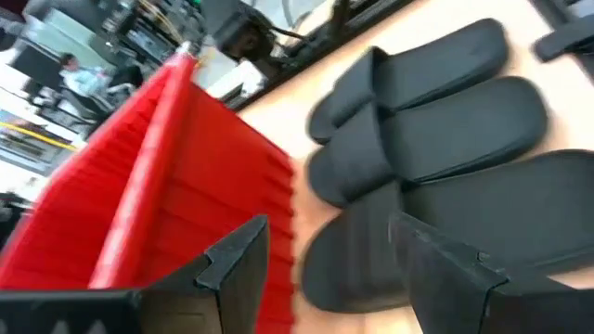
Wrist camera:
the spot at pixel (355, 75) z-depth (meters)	0.349
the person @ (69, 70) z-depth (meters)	4.054
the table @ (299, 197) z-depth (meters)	0.404
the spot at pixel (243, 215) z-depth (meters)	0.317
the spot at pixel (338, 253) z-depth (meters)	0.275
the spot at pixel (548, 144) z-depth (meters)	0.240
